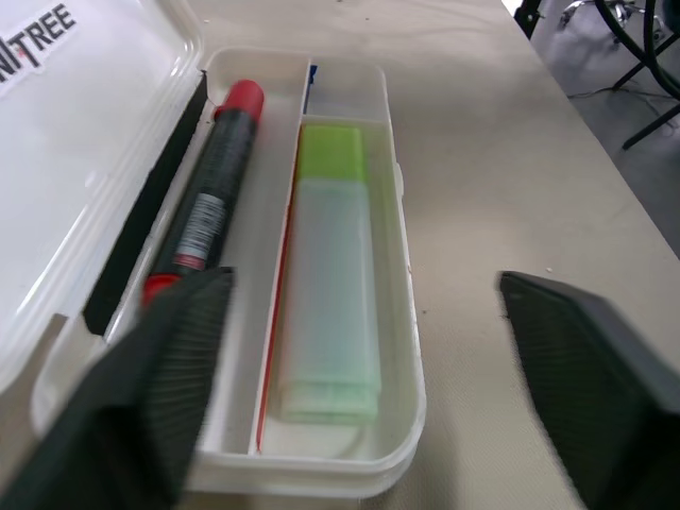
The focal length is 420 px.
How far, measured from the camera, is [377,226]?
0.164 meters

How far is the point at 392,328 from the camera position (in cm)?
13.5

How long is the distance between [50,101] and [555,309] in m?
0.145

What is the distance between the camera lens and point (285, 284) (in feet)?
0.460

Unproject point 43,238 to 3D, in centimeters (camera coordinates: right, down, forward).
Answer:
(-8.2, -0.5, 11.5)

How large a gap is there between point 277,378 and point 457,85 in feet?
0.729

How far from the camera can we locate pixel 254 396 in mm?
117

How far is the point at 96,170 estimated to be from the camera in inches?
5.28

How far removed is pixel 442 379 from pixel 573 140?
180 millimetres

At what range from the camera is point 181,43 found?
192 mm

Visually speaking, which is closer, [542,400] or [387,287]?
[542,400]

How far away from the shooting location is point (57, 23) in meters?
0.129

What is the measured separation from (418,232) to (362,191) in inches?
1.09

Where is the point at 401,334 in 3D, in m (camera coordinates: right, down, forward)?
(0.019, 0.024, 0.132)

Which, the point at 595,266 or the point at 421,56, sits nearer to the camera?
the point at 595,266

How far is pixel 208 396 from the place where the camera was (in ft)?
0.285

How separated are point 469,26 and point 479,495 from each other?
34.4 cm

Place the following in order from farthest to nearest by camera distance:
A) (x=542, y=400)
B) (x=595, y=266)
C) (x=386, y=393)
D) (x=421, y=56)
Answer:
(x=421, y=56), (x=595, y=266), (x=386, y=393), (x=542, y=400)

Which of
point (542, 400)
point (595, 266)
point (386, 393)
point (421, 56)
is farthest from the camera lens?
point (421, 56)

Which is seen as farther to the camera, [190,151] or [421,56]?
[421,56]

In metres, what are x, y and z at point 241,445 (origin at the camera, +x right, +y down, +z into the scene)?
(-0.025, 0.048, 0.108)

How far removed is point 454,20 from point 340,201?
0.858 feet

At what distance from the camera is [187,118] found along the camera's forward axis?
181 millimetres
